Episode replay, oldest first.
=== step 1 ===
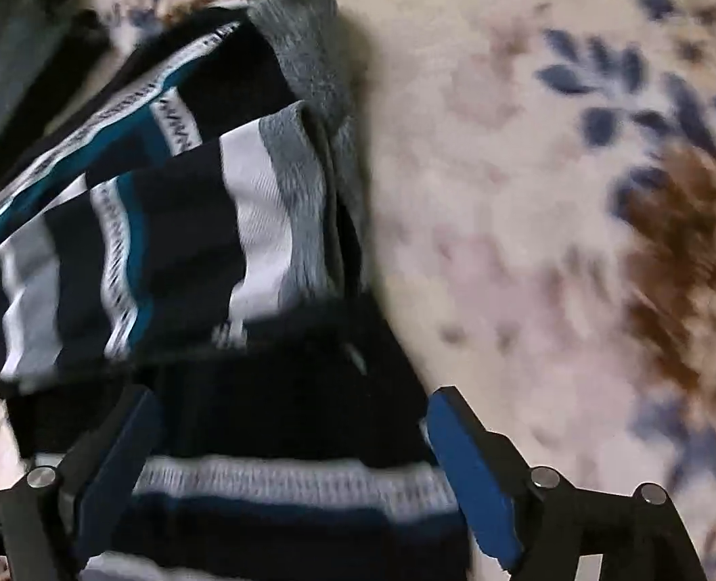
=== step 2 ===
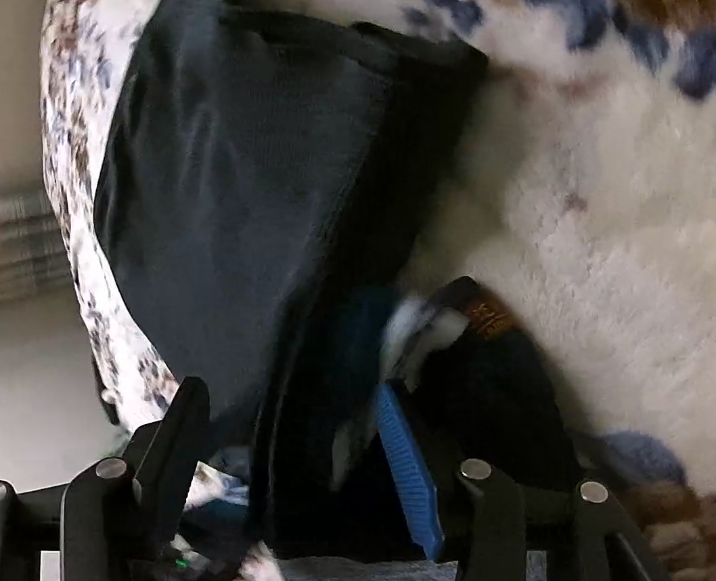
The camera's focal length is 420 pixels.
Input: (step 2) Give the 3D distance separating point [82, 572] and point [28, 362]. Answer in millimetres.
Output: ~2034 millimetres
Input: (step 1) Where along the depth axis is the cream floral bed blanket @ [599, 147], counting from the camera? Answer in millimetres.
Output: ~195 millimetres
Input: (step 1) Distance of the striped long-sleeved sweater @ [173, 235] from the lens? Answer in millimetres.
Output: ~262 millimetres
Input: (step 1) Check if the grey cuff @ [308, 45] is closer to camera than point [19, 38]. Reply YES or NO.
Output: YES
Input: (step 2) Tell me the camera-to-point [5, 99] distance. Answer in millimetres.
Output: ~862 millimetres
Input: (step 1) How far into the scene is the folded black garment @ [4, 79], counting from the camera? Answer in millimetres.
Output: ~298 millimetres
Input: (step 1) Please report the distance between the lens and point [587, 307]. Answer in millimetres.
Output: ~206 millimetres
